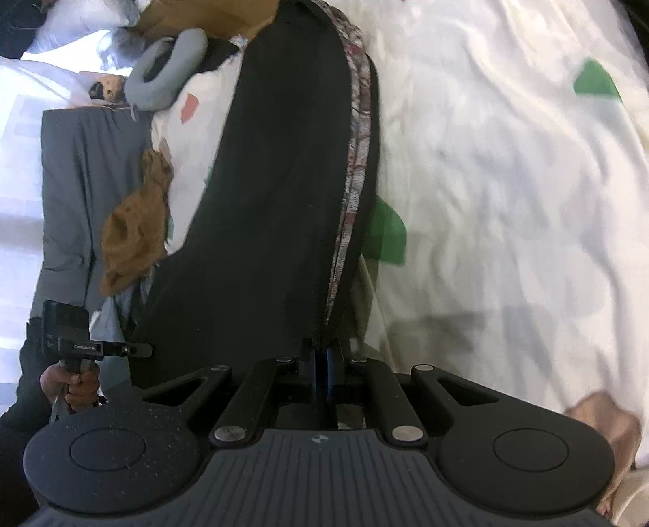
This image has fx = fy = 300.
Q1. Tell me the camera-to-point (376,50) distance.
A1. Estimated at 248 mm.

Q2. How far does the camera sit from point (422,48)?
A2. About 205 mm.

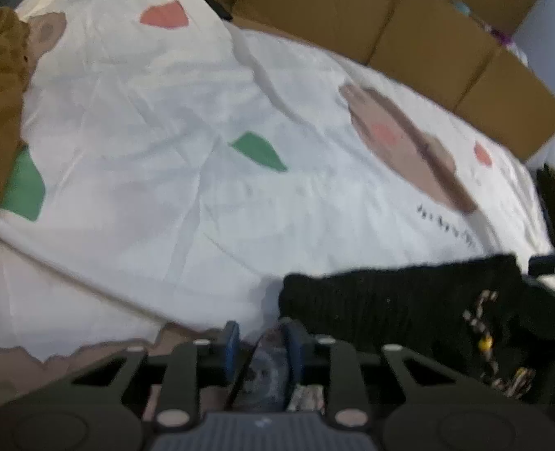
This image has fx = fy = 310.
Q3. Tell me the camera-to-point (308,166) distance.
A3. Estimated at 293 mm.

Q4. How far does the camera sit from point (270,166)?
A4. About 276 mm.

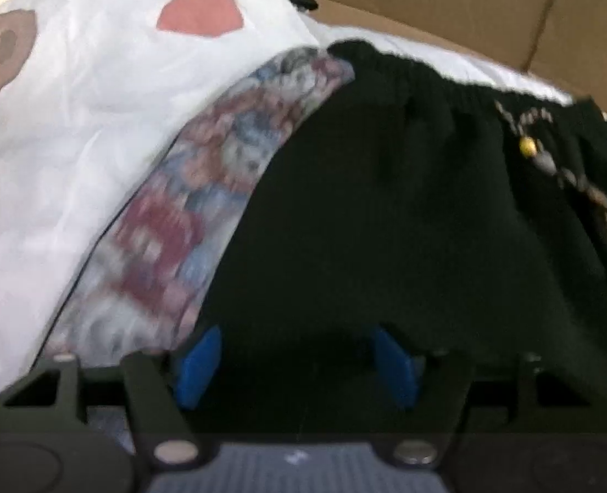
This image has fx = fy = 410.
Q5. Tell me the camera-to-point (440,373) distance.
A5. Estimated at 92 mm.

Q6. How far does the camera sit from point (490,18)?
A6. About 441 mm.

